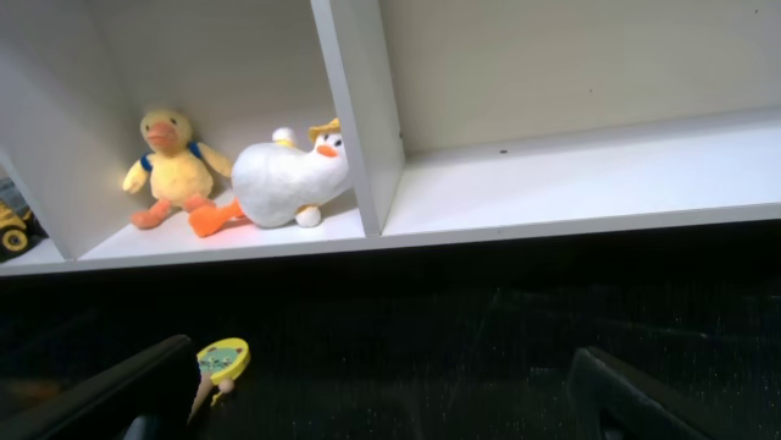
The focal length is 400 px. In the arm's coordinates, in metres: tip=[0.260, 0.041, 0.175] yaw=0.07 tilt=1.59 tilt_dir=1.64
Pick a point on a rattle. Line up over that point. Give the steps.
Rattle: at (221, 362)
Spot straight below the gripper: below the picture
Offset right in the picture ≈ -0.179 m
Offset up in the picture ≈ 0.167 m
Picture right, in the arm's axes = (cos(yaw), sin(yaw)) = (cos(0.07), sin(0.07)) = (0.998, 0.070)
Picture up, in the arm's axes = (-sin(yaw), cos(yaw)) = (-0.070, 0.998)
Move = offset right * picture right + offset up * picture up = -0.179 * (0.998, 0.070) + 0.167 * (-0.070, 0.998) = (-0.190, 0.154) m
New position = tip + move = (0.260, 0.041) + (-0.190, 0.154) = (0.070, 0.195) m
Length of the move = sqrt((-0.190)^2 + 0.154^2) = 0.245 m
Lined up already (within 0.02 m)? 0.245 >= 0.02, so no
